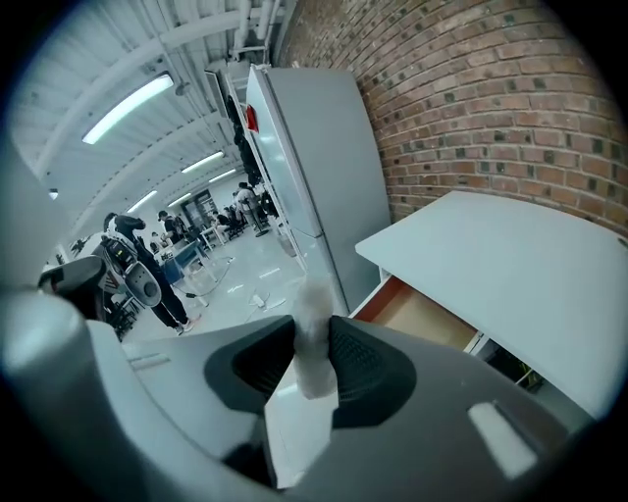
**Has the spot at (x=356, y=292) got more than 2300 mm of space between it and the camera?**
No

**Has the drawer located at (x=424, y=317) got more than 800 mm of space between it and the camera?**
No

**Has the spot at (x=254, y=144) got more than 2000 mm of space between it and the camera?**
No

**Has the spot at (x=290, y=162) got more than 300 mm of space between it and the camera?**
Yes

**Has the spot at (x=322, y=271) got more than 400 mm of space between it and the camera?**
Yes

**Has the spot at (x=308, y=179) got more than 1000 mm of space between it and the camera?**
No

